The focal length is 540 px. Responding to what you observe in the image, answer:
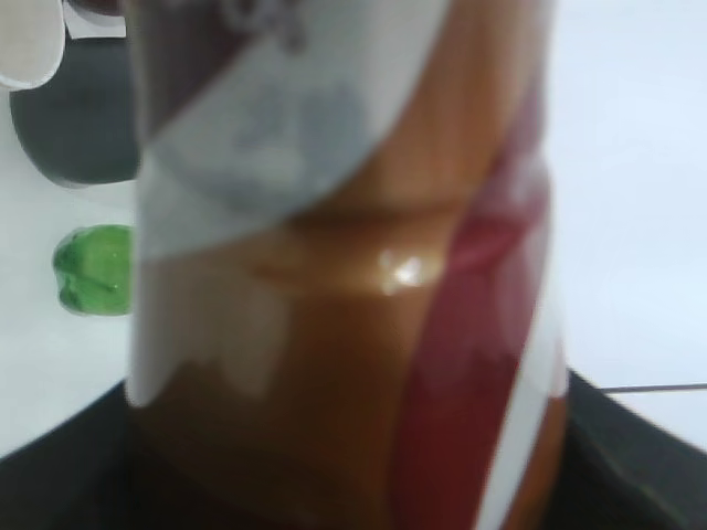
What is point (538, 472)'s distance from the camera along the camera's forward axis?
83 millimetres

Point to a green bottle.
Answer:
[93, 271]

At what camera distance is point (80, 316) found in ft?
0.986

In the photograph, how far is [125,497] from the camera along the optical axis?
2.65 inches

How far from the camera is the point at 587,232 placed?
1.457 ft

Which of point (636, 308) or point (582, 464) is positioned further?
point (636, 308)

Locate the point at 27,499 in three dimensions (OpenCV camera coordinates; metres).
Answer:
(-0.036, 0.028, 0.060)

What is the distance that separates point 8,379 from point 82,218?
0.321 ft

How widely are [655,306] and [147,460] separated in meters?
0.463

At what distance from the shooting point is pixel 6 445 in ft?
0.799

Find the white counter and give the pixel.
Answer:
(631, 189)

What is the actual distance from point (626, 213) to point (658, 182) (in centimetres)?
3.3

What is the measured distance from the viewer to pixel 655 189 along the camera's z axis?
431 mm

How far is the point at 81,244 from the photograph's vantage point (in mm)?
295

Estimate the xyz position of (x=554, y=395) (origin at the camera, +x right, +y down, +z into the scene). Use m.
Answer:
(0.031, 0.024, 0.086)

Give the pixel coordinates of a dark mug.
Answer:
(77,120)

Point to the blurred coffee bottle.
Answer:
[343,266]

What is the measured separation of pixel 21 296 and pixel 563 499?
0.267m

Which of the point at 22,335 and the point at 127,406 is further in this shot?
the point at 22,335

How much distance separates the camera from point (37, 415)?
264 millimetres

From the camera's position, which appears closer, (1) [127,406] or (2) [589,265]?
(1) [127,406]
